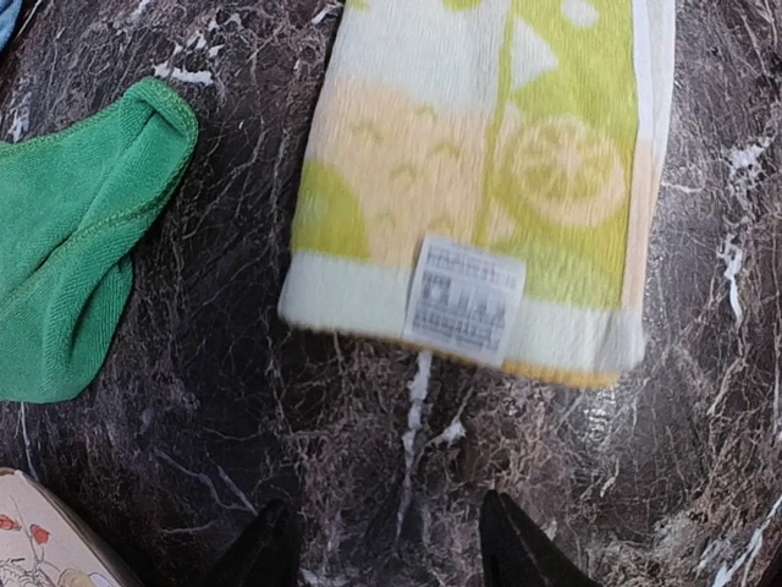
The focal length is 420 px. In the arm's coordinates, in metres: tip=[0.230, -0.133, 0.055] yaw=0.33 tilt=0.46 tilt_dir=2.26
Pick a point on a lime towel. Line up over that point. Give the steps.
Lime towel: at (497, 127)
Going straight down, the gripper lands at: (412, 454)
Gap right in the picture: about 0.031 m
Gap up in the picture: about 0.106 m
Picture right, in the arm's axes = (cos(yaw), sin(yaw)) = (cos(0.33), sin(0.33)) = (0.946, 0.324)
Picture up, in the arm's axes = (-sin(yaw), cos(yaw)) = (-0.324, 0.946)
Move = gap right * picture right + gap up * picture up = 0.031 * (0.946, 0.324) + 0.106 * (-0.324, 0.946) = (-0.005, 0.110) m
Goal = tip + move = (0.230, -0.133) + (-0.005, 0.110) = (0.225, -0.023) m
Length of the move = sqrt((-0.005)^2 + 0.110^2) = 0.110 m
Already lined up (within 0.02 m)? 0.110 >= 0.02, so no
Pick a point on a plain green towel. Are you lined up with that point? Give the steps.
Plain green towel: at (86, 188)
Going straight down, the gripper lands at: (412, 454)
Gap right in the picture: about -0.139 m
Gap up in the picture: about 0.105 m
Picture right, in the arm's axes = (cos(yaw), sin(yaw)) = (cos(0.33), sin(0.33)) = (0.946, 0.324)
Picture up, in the arm's axes = (-sin(yaw), cos(yaw)) = (-0.324, 0.946)
Move = gap right * picture right + gap up * picture up = -0.139 * (0.946, 0.324) + 0.105 * (-0.324, 0.946) = (-0.166, 0.054) m
Goal = tip + move = (0.230, -0.133) + (-0.166, 0.054) = (0.064, -0.079) m
Length of the move = sqrt((-0.166)^2 + 0.054^2) = 0.175 m
Lined up (within 0.02 m)? 0.175 >= 0.02, so no
